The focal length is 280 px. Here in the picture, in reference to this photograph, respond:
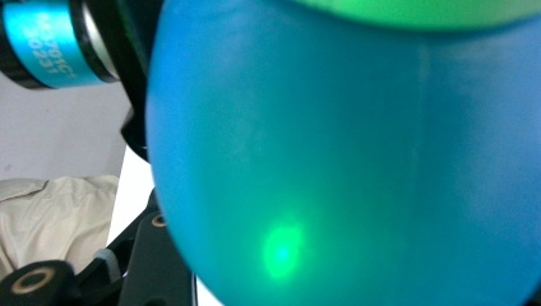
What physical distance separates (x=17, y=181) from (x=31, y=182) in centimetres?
1.6

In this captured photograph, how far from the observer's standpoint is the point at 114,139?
952mm

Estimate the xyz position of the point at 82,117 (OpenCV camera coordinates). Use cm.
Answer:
(-67.0, -12.4, 98.2)

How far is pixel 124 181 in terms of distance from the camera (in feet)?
0.880

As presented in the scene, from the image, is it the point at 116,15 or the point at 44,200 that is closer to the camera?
the point at 116,15

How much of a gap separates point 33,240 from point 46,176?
70.3cm

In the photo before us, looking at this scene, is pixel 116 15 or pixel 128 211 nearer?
pixel 116 15

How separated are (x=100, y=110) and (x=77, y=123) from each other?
0.086 metres

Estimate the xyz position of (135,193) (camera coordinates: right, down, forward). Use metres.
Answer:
(-0.128, 0.039, 0.264)

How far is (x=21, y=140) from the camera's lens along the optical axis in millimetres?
934

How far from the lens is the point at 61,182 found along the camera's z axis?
0.379 meters

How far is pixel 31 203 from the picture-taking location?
0.350 meters

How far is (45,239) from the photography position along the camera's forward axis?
33.6 centimetres

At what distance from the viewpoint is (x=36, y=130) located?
0.951m

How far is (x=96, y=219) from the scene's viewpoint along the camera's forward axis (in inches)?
13.64

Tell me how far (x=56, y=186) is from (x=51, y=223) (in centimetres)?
5.6
